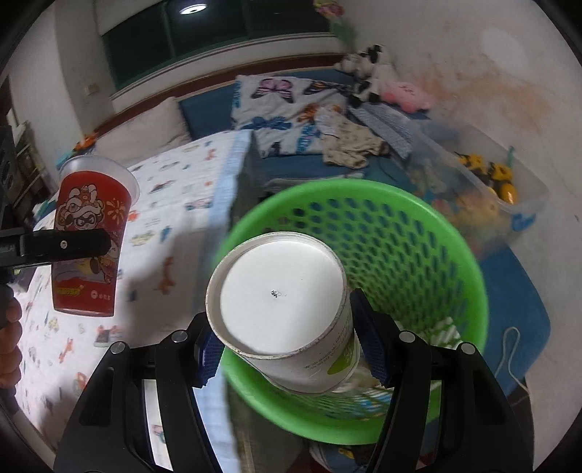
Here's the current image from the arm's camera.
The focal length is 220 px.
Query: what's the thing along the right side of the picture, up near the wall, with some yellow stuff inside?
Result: it's a see-through plastic storage bin.
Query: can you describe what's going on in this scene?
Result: a black gripper is holding a white cylindrical object over a round green basket with holes in it. to the left is a long surface with a floral cover, where another gripper holds a red container with cartoon characters on it. behind them are some pillows or fabric, stuffed toys and a clear bin against a pale wall.
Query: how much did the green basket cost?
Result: i can't tell what it cost just from the photo.
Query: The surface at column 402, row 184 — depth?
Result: About 74.4 centimetres
